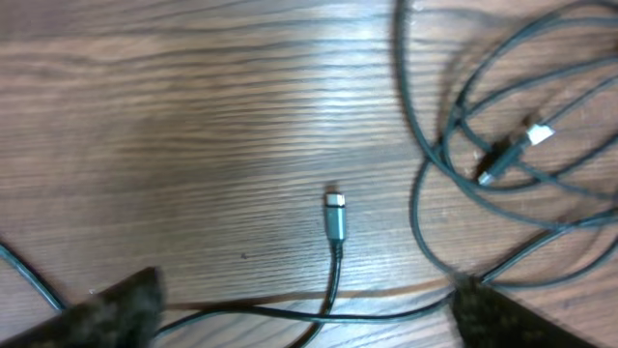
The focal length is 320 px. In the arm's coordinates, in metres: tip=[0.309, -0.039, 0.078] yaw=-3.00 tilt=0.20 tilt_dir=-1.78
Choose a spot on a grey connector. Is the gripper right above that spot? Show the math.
Grey connector: at (335, 199)
Where the gripper would land: (297, 193)
Error right in the image ≈ 0.022 m
Error up in the image ≈ -0.004 m
Image right, in the arm's axes = (cos(yaw), sin(yaw)) = (cos(-3.00), sin(-3.00)) = (-0.990, -0.141)
Image up, in the arm's axes = (-sin(yaw), cos(yaw)) = (0.141, -0.990)
Move = error right × image right + error up × image up = 0.022 × (-0.990, -0.141) + (-0.004) × (0.141, -0.990) = (-0.022, 0.001) m
Goal = tip + move = (0.309, -0.039) + (-0.022, 0.001) = (0.287, -0.038) m
Length of the move = √((-0.022)² + 0.001²) = 0.022 m
Lined up (within 0.02 m)? 0.022 ≥ 0.02, so no
